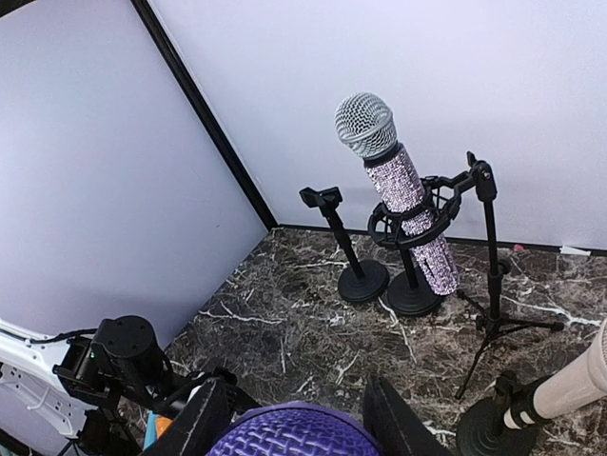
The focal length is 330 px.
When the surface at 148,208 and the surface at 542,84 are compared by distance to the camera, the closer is the surface at 542,84.
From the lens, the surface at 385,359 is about twenty inches away.
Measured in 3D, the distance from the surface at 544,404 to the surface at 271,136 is thirty inches.
